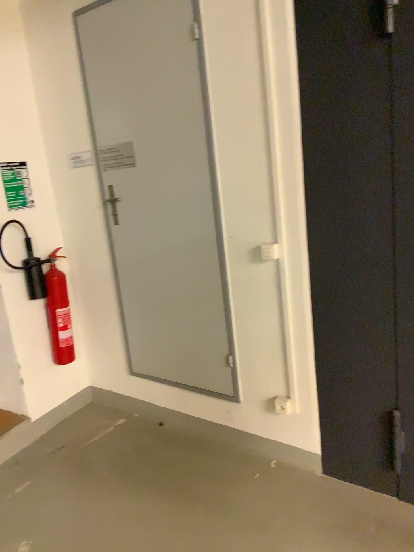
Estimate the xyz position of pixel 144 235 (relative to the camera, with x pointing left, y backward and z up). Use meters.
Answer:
(0.35, -2.58, 0.20)

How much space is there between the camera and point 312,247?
6.65 feet

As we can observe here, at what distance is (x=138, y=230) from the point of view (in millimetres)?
2605

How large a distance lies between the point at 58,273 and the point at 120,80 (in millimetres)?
1210

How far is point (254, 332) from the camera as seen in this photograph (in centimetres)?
231

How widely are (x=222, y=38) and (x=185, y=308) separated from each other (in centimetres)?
134

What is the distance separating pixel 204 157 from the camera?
221 centimetres

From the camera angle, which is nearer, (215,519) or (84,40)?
(215,519)

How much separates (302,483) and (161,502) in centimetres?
68

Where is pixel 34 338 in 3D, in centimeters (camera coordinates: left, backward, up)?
(107, -286, -43)

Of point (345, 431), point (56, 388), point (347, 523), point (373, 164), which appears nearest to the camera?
point (373, 164)

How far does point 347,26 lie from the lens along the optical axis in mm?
1720

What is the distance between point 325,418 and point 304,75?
60.7 inches

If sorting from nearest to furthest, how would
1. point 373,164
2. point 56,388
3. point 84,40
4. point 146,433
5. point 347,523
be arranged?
point 373,164
point 347,523
point 84,40
point 146,433
point 56,388

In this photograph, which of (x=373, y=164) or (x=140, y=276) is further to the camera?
(x=140, y=276)

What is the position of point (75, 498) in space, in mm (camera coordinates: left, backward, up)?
(653, -2291, -1140)

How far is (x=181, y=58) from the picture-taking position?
7.08ft

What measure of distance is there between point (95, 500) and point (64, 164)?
1.94 m

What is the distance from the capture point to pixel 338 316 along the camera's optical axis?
2029 millimetres

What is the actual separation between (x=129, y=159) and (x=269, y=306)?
1.11 m

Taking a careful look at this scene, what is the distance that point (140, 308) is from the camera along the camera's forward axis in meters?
2.74

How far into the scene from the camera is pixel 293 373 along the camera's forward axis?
2.22 m

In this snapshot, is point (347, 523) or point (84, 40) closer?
point (347, 523)
